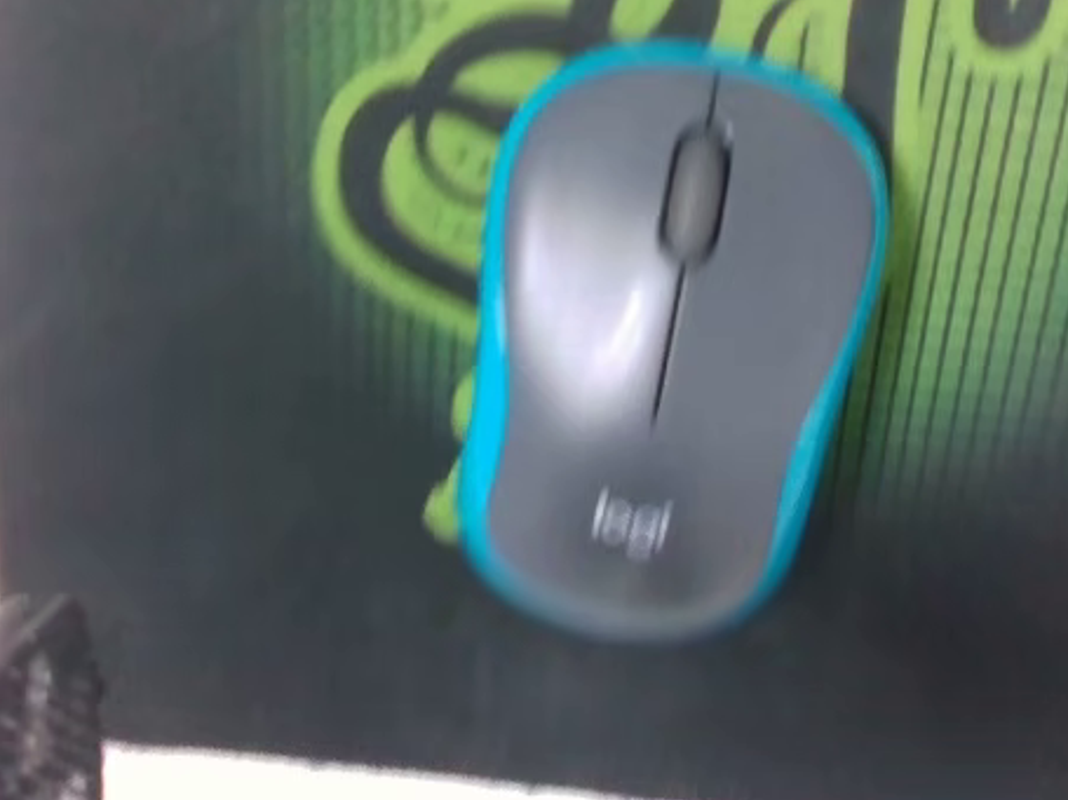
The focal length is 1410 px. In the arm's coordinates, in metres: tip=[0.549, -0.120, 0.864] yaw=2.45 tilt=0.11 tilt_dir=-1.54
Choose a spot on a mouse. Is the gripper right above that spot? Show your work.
Mouse: at (686, 233)
Where the gripper would land: (653, 376)
Gap right in the picture ≈ 0.005 m
Gap up in the picture ≈ 0.019 m
Picture right, in the arm's axes = (cos(yaw), sin(yaw)) = (cos(2.45), sin(2.45)) = (-0.770, 0.638)
Picture up, in the arm's axes = (-sin(yaw), cos(yaw)) = (-0.638, -0.770)
Move = gap right * picture right + gap up * picture up = 0.005 * (-0.770, 0.638) + 0.019 * (-0.638, -0.770) = (-0.016, -0.011) m
Goal = tip + move = (0.549, -0.120) + (-0.016, -0.011) = (0.533, -0.131) m
Length of the move = sqrt((-0.016)^2 + (-0.011)^2) = 0.019 m
Lined up (within 0.02 m)? 0.019 < 0.02, so yes
